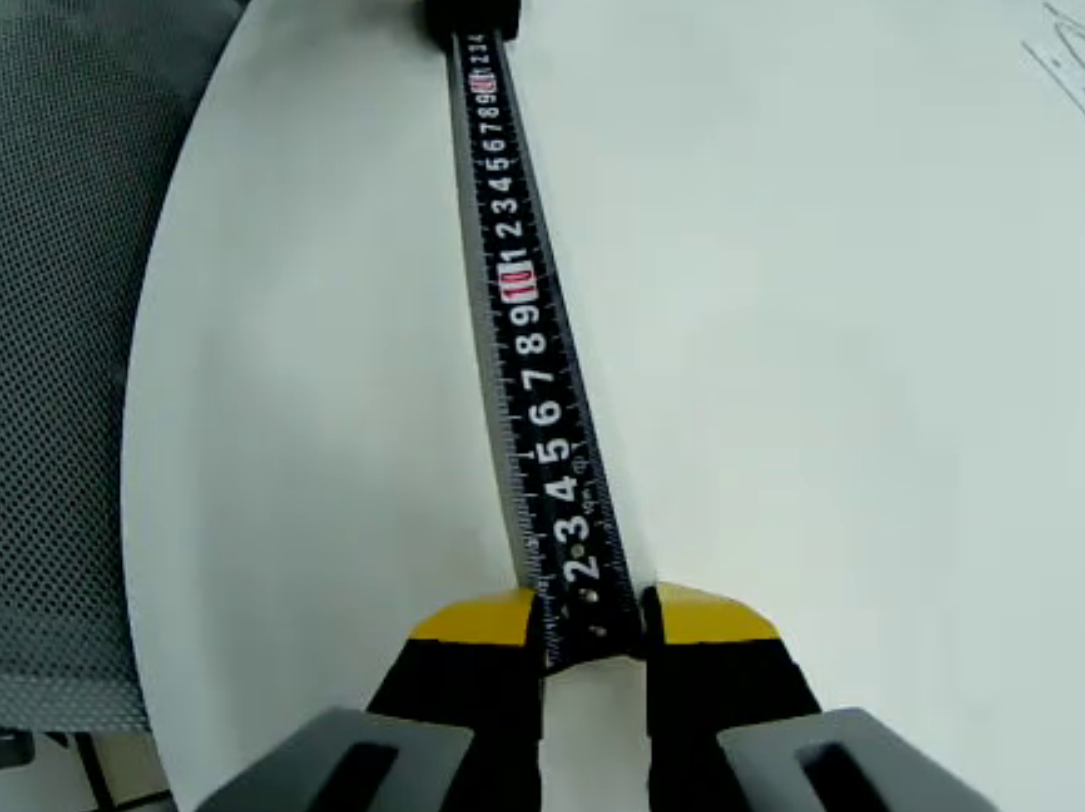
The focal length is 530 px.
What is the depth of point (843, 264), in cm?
16.6
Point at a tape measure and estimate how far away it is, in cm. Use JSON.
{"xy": [545, 442], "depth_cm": 13.5}
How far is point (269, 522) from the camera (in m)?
0.13
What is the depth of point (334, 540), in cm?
13.1
